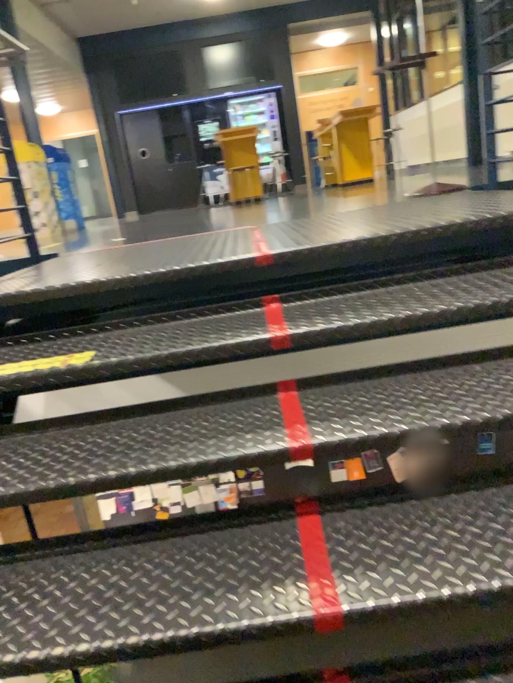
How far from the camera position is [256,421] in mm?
1359

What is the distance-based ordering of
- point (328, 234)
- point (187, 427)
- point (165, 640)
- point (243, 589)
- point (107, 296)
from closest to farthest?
point (165, 640)
point (243, 589)
point (187, 427)
point (107, 296)
point (328, 234)

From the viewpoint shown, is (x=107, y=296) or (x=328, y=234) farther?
(x=328, y=234)

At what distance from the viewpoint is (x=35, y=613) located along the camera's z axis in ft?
3.52

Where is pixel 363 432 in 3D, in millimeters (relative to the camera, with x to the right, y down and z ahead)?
(233, 212, 1229)

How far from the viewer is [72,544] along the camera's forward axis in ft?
4.15

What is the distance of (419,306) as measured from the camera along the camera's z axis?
1512 mm

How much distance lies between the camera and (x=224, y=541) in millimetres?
1207

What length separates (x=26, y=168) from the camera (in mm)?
2785

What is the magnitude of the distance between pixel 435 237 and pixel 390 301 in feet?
1.08

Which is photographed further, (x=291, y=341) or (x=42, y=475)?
(x=291, y=341)

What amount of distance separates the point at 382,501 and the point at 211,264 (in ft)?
2.77

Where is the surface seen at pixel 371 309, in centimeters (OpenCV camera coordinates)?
(31, -7, 154)

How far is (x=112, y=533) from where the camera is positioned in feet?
4.16

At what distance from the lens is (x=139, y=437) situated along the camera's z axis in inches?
54.5

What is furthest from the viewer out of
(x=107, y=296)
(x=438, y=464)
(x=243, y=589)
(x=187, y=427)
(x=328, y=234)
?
(x=328, y=234)

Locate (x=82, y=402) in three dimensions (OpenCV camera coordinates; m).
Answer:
(-0.72, 0.29, 2.39)

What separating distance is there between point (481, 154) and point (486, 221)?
4.03 ft

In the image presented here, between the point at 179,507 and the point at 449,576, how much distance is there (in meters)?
0.57

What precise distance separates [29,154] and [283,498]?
90.1 inches

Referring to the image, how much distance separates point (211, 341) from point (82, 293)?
0.52m

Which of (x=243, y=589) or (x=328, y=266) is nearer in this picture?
(x=243, y=589)

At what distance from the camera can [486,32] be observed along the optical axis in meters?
2.67
